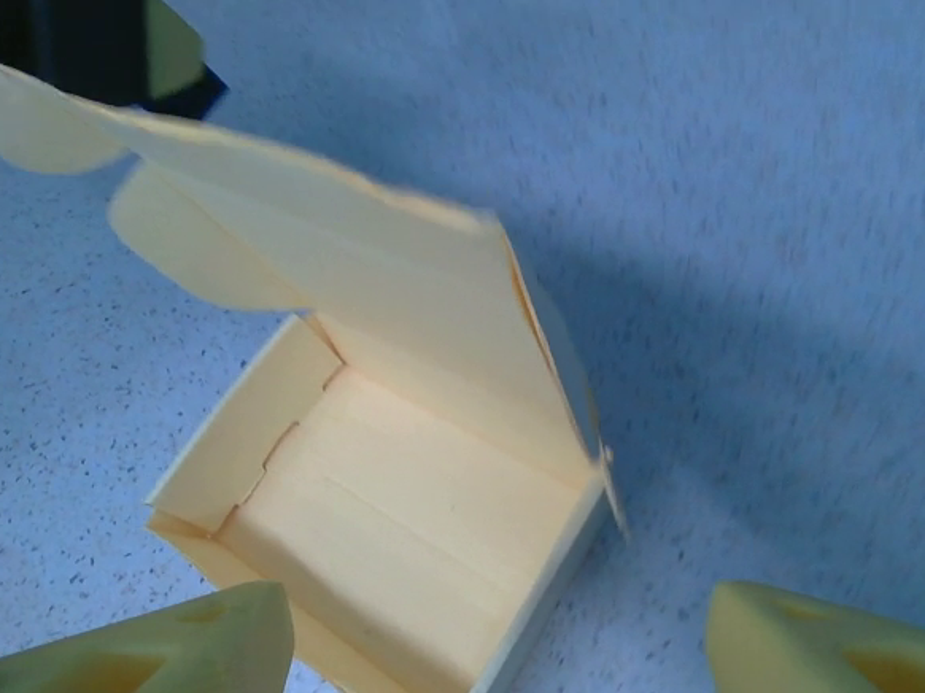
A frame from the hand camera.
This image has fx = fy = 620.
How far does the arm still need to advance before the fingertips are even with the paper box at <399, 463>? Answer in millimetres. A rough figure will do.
161 mm in the pointing direction.
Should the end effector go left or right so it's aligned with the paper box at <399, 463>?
left
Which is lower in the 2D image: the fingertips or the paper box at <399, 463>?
The fingertips are lower in the 2D image.
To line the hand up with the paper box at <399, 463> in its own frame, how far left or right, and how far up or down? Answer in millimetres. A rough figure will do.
It's 41 mm to the left and 81 mm down.
